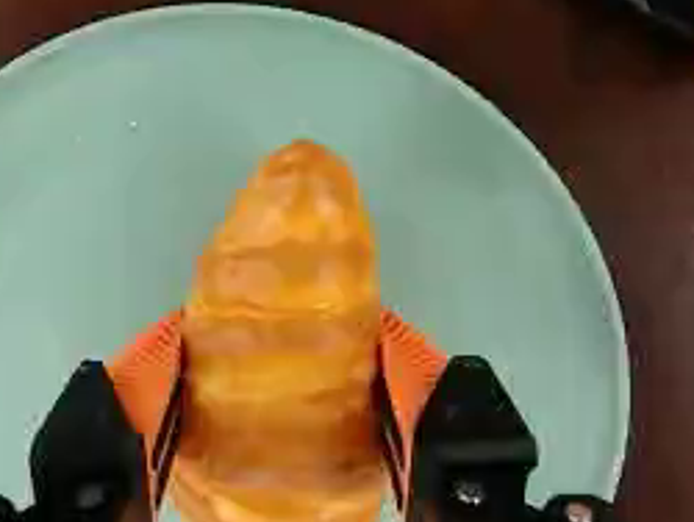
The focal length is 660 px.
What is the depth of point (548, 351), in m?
0.214
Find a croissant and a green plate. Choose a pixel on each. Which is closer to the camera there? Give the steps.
Croissant: at (281, 481), depth ≈ 16.1 cm
Green plate: at (45, 223), depth ≈ 22.6 cm
Compare the depths: 16.1 < 22.6
Closer to the camera: croissant
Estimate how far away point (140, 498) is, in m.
0.130
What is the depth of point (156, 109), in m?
0.213
